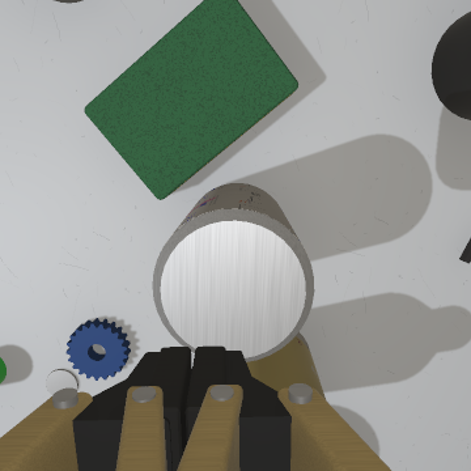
Along the gripper's pointing direction, the sponge lies ahead of the fingertips by 16.4 cm.
Ignoring sideways offset, the gear is ahead of the fingertips along the gripper's pointing direction by 17.9 cm.
Relative to the gripper, the gear is on the left.
The Euclidean distance from the gripper fingertips to the coin is 24.8 cm.
The fingertips will meet the can @ (234, 275) after a gripper-frame move of 1.0 cm to the right, 0.6 cm up and 6.7 cm forward.
Distance from the claw tips to the spot at pixel (406, 340) is estimated at 24.1 cm.
The hand-frame displacement from the fingertips to the spot at pixel (30, 77) is 11.7 cm to the left, 9.4 cm up and 19.5 cm forward.
Seen from the hand camera, aiming at the spot at pixel (393, 16) calls for a shift up.
